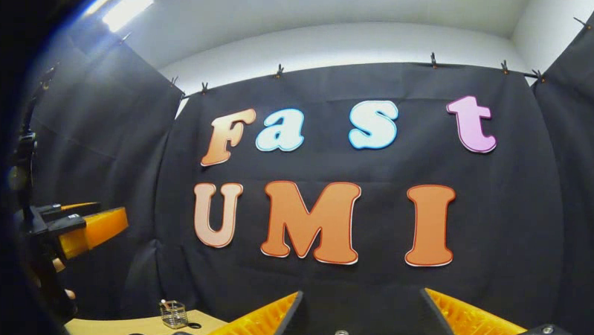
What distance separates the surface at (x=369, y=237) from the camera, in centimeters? 71.6 cm.
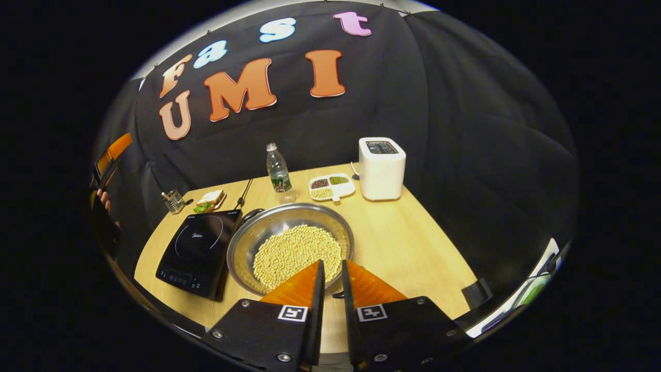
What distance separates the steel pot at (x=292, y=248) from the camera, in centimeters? 33.5 cm.
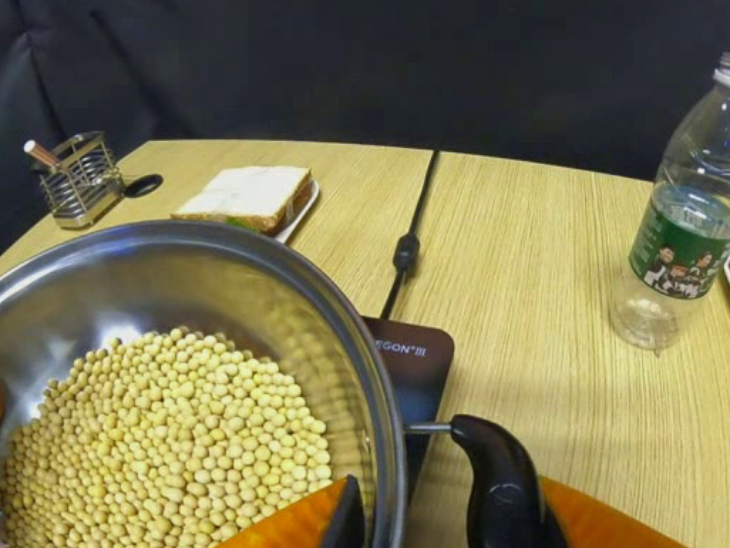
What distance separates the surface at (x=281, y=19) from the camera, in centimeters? 52.9 cm.
